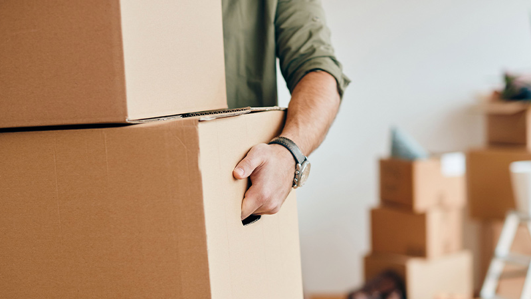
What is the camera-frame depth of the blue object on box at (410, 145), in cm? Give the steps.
Edges: (390, 129), (428, 157)
Physical size across the view ≈ 23.1 cm
Apparent size = √((428 − 390)² + (157 − 129)²) = 47 px
Focal length ≈ 590 px
Distance = focal length × physical size / apparent size = 590 × 23.1 / 47 = 290.0 cm
